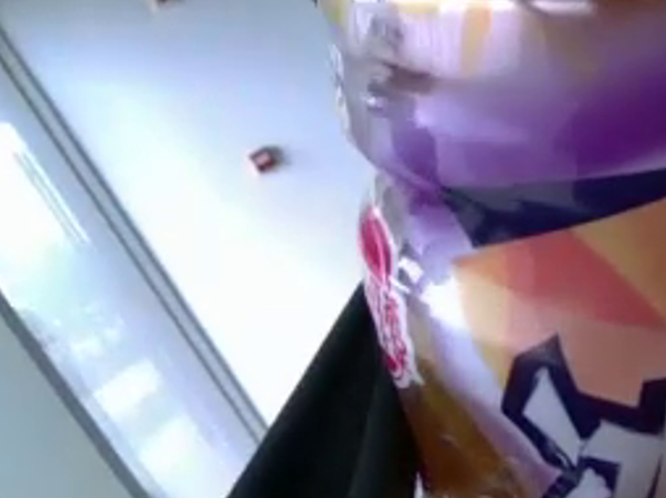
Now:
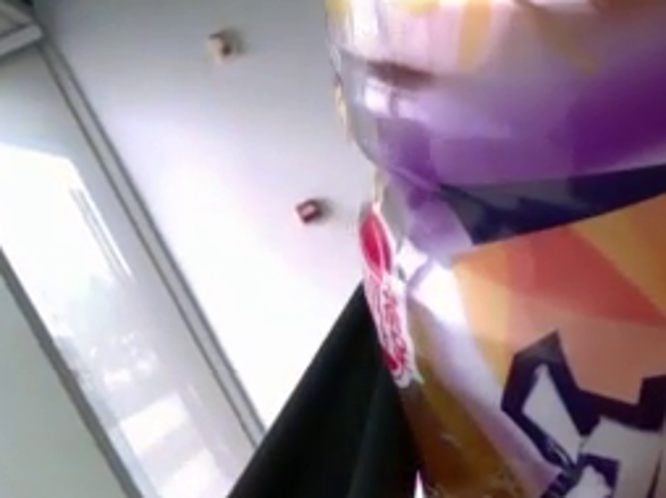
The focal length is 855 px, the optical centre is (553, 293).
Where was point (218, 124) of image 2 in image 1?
[162, 77]
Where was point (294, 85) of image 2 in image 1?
[238, 31]
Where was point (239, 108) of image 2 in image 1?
[183, 59]
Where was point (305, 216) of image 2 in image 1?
[260, 164]
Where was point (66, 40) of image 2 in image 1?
out of view
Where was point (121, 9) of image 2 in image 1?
out of view
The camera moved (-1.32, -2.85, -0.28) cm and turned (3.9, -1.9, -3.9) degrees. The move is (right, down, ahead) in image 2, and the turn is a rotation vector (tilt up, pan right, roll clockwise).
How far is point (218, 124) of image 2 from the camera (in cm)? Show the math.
In image 1: (162, 77)
Lens distortion: small
Without the rotation = (162, 77) rotated by (-3.9, 1.9, 3.9) degrees = (215, 116)
Disparity in y = 116 - 124 = -8 px, too small to triangulate
Depth ≈ 297.9 cm
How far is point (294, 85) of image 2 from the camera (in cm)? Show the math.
In image 1: (238, 31)
Lens distortion: small
Without the rotation = (238, 31) rotated by (-3.9, 1.9, 3.9) degrees = (291, 77)
Disparity in y = 77 - 85 = -8 px, too small to triangulate
Depth ≈ 295.8 cm
